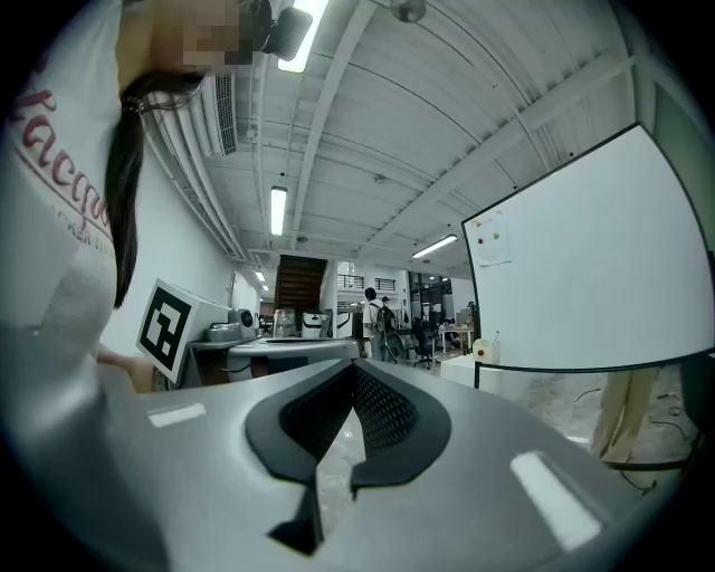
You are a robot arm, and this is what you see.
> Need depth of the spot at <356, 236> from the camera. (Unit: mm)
Estimated at 3473 millimeters.
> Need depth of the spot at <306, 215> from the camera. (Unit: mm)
Estimated at 2681 millimeters.
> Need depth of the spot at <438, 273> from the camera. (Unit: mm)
Estimated at 4472 millimeters.
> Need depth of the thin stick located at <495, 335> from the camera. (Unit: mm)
Estimated at 688 millimeters.
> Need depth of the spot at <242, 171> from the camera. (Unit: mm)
Estimated at 1588 millimeters.
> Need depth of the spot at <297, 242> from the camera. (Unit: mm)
Estimated at 3567 millimeters.
